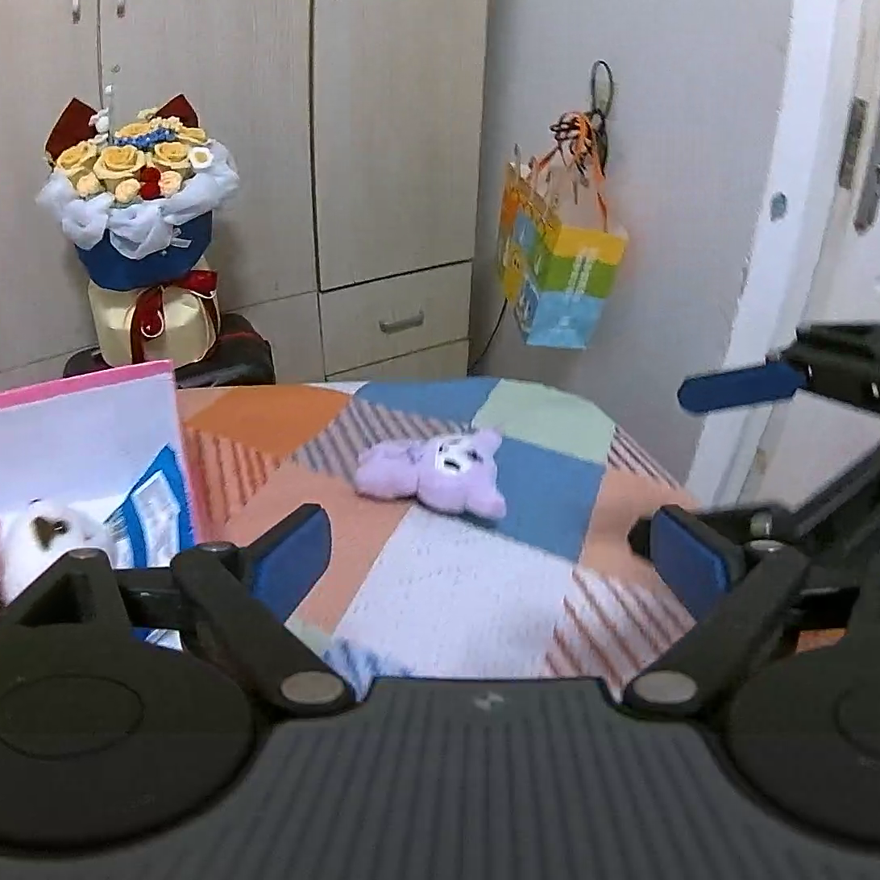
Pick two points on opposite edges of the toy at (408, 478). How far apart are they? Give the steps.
True span ≈ 10.2 cm
Endpoints: (354, 482), (496, 474)
Span in the image = sqrt((496 - 354)^2 + (482 - 474)^2) = 142 px
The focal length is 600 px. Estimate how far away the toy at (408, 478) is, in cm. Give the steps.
Depth = focal length * true span / span in the image = 600 * 10.2 / 142 = 43.1 cm
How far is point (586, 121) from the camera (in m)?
0.811
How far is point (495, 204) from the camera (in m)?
1.174
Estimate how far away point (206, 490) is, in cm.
42.5
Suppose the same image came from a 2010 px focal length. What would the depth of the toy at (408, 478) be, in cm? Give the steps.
Depth = focal length * true span / span in the image = 2010 * 10.2 / 142 = 144.4 cm
